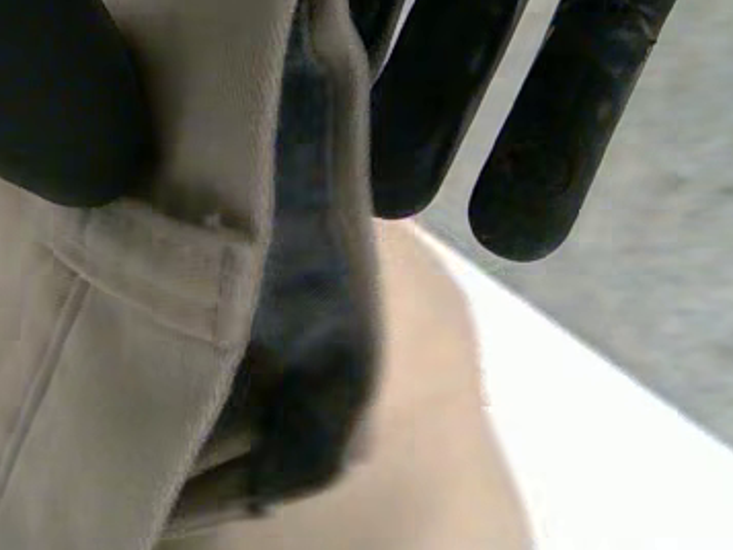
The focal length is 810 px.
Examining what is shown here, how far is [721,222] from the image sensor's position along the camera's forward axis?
26.00 inches

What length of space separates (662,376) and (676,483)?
171 millimetres

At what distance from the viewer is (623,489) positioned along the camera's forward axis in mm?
480

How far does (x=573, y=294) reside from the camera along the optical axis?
28.16 inches

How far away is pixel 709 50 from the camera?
0.65 m

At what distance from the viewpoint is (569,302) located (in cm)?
71.8

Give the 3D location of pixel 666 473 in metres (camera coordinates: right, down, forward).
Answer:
(0.189, 0.125, 0.542)

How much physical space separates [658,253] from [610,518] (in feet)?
1.00

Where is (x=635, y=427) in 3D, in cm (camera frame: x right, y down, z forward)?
(18.4, 10.5, 58.9)

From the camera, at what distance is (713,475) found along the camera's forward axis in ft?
1.95

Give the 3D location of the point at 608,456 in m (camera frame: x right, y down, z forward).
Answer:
(0.145, 0.109, 0.512)

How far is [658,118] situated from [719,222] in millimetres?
95

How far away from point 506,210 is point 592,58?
2.5 cm

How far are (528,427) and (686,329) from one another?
26.1 cm

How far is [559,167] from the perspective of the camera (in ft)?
0.39

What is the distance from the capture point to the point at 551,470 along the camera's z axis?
1.471ft

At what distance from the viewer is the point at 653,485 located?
50.9cm

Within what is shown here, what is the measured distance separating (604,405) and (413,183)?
1.641 feet
